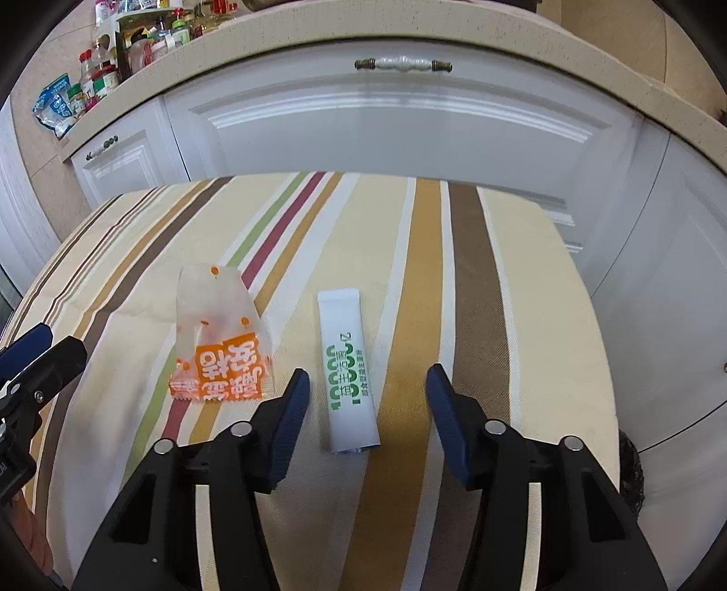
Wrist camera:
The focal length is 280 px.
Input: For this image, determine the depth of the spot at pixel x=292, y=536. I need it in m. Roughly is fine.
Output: About 0.08 metres.
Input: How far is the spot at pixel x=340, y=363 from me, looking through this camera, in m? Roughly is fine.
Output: I'd say 0.12 metres.
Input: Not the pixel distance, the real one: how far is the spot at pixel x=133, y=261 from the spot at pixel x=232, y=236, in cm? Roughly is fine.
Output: roughly 12 centimetres
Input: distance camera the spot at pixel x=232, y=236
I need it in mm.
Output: Roughly 212 millimetres.
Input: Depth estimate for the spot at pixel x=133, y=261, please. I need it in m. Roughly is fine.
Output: I'd estimate 0.21 metres.
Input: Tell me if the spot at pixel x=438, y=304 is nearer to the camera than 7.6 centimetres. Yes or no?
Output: No
